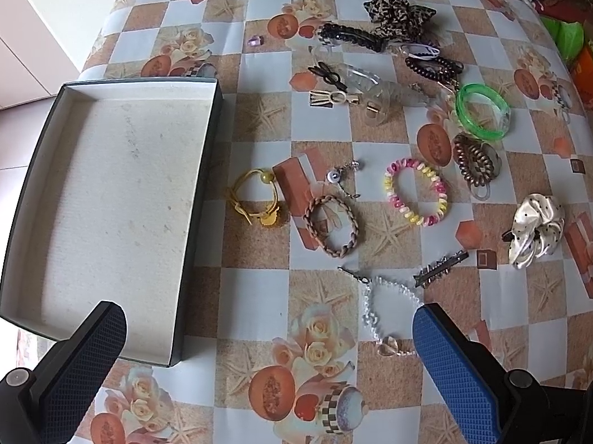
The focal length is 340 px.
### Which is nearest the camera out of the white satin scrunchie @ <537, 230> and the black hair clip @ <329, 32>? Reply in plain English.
The white satin scrunchie @ <537, 230> and the black hair clip @ <329, 32> differ in depth, and the closer of them is the white satin scrunchie.

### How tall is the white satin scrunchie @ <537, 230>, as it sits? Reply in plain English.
The white satin scrunchie @ <537, 230> rises 6.1 cm from the table.

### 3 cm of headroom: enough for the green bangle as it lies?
yes

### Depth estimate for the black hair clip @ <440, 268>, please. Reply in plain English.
In camera coordinates, the black hair clip @ <440, 268> has a depth of 28.8 cm.

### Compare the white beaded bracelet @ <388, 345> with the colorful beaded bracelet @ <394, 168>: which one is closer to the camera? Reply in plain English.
Comparing how far the white beaded bracelet @ <388, 345> and the colorful beaded bracelet @ <394, 168> are from the camera, the nearer is the white beaded bracelet.

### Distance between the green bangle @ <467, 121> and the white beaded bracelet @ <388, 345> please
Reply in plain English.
The estimated distance from the white beaded bracelet @ <388, 345> to the green bangle @ <467, 121> is 25.6 cm.

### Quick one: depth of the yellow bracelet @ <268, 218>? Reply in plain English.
The yellow bracelet @ <268, 218> sits 32.0 cm from the camera.

